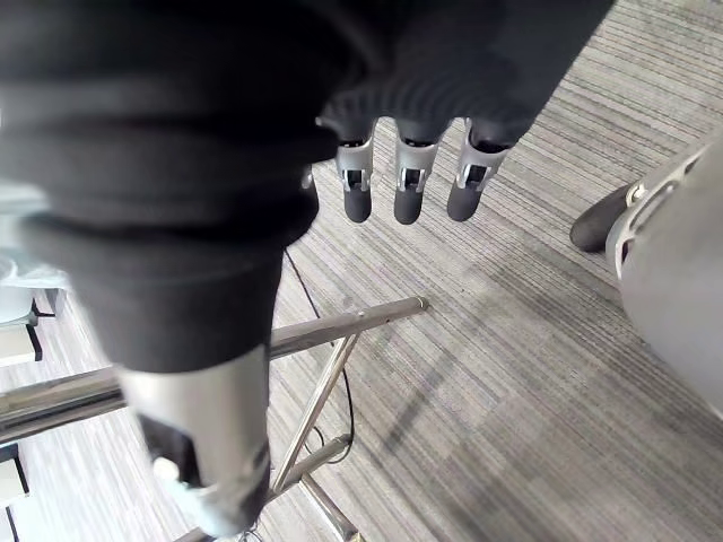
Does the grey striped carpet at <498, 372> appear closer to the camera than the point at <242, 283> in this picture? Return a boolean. false
